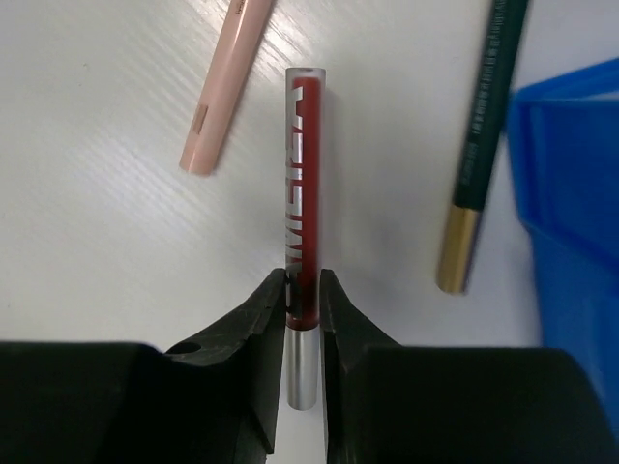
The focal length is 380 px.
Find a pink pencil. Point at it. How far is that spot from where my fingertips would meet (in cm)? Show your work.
Where the fingertips would meet: at (303, 278), depth ≈ 14.9 cm
Pink pencil: at (221, 92), depth ≈ 14.3 cm
Ahead = object depth − fingertip depth = 14.3 − 14.9 = -0.6 cm
Right of the fingertips ≈ -3.1 cm
Down from the fingertips ≈ -7.1 cm
Straight-line distance = √(ahead² + right² + down²) = √((-0.6)² + (-3.1)² + (-7.1)²) = 7.8 cm
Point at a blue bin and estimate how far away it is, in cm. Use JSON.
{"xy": [571, 193], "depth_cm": 12.7}
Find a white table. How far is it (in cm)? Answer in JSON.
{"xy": [97, 242], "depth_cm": 16.5}
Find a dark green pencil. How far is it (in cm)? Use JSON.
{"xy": [484, 126], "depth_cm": 14.7}
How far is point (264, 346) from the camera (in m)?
0.086
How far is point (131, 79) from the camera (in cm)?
14.3
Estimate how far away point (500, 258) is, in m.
0.175
